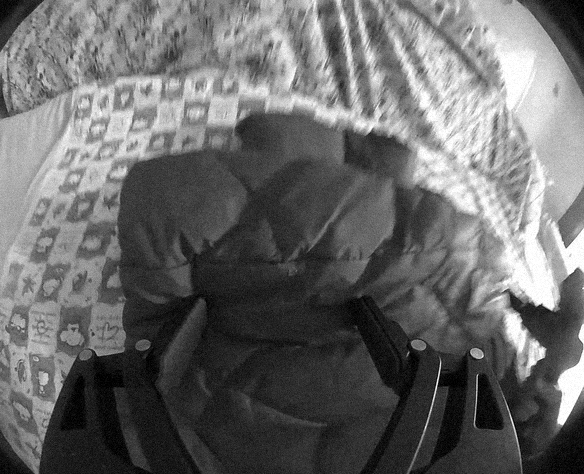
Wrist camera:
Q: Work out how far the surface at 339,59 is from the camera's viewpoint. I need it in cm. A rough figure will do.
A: 26 centimeters from the camera.
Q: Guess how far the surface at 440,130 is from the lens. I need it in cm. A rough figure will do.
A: Close to 38 centimeters.
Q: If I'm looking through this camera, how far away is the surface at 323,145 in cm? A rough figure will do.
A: It's roughly 24 centimeters from the lens.
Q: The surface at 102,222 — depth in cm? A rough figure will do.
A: It's 18 centimeters away.
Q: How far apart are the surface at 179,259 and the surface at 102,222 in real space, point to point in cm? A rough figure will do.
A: Straight line: 15 centimeters.
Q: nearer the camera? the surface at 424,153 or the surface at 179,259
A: Going with the surface at 179,259.
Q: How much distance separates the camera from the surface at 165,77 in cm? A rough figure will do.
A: It's roughly 24 centimeters from the lens.
